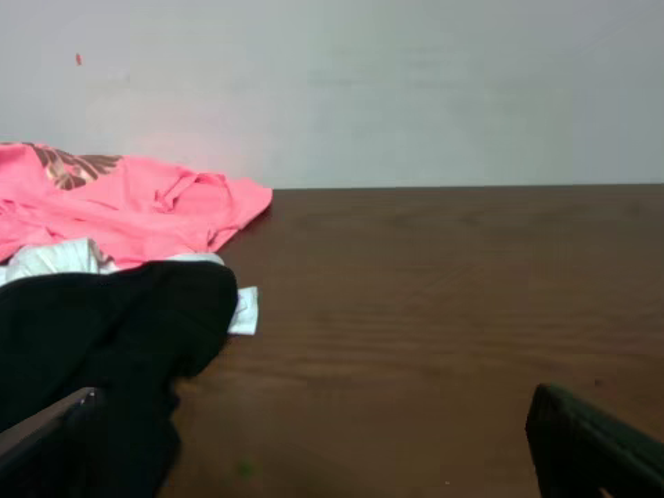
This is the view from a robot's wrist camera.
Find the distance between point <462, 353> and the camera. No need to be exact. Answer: Estimated at 36 centimetres.
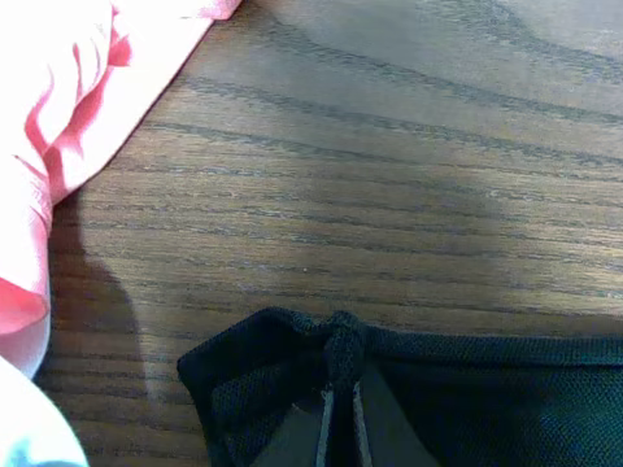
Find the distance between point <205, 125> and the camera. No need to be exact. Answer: Estimated at 12 centimetres.
